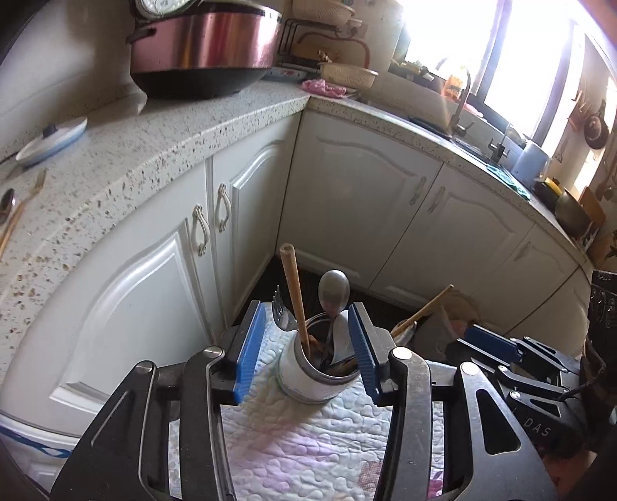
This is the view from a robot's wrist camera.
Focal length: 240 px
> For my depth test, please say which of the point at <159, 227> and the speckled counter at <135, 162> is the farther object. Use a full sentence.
Of the point at <159, 227> and the speckled counter at <135, 162>, the camera is farther from the point at <159, 227>.
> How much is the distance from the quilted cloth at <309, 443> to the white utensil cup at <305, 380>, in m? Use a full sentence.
The actual distance between the quilted cloth at <309, 443> and the white utensil cup at <305, 380> is close to 0.125 m.
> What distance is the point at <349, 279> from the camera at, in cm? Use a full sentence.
The range from the camera to the point at <349, 279> is 105.2 cm.
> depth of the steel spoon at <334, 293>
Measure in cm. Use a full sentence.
The steel spoon at <334, 293> is at a depth of 26.5 cm.
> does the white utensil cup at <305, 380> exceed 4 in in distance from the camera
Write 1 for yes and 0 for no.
1
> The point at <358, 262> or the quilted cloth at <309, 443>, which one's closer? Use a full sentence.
Comparing the quilted cloth at <309, 443> with the point at <358, 262>, the nearer to the camera is the quilted cloth at <309, 443>.
